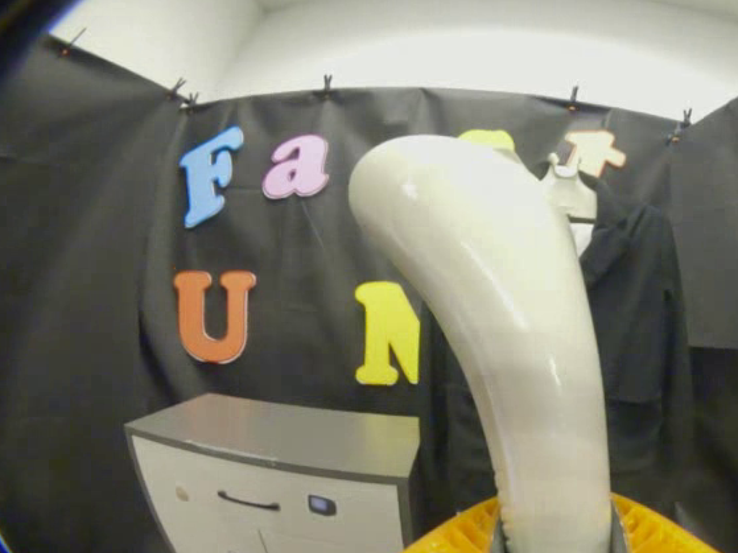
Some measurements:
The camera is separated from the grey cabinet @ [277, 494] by 55 cm.
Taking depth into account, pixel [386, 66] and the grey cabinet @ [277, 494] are 116 cm apart.
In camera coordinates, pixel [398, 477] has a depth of 51 cm.
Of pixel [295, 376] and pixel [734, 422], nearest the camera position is pixel [734, 422].
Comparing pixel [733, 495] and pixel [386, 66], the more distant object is pixel [386, 66].
